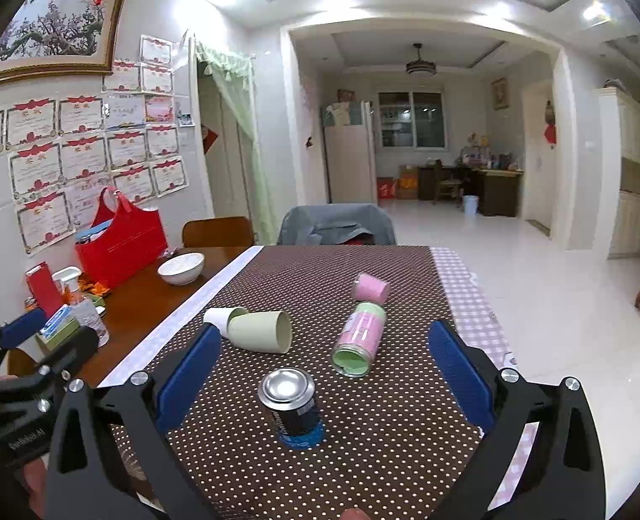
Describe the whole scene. A table with a brown polka-dot cloth holds several cups and cans, with black and blue grippers in front of it. Certificates cover the wall on the left, near a red bag and a white bowl. Behind the table, a wide archway opens onto a bright room with a window and a desk.
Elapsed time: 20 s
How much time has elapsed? 20 seconds
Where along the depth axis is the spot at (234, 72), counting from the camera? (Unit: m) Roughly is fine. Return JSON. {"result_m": 1.7}
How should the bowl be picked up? Grip it gently by the rim and keep it level so it doesn't slip or tip.
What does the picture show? Robot grippers reach over a dining table with cups and cans on a polka-dot tablecloth in a home.
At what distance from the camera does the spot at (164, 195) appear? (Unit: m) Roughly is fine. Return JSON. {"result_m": 1.3}
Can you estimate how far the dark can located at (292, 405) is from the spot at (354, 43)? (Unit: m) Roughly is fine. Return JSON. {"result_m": 4.1}
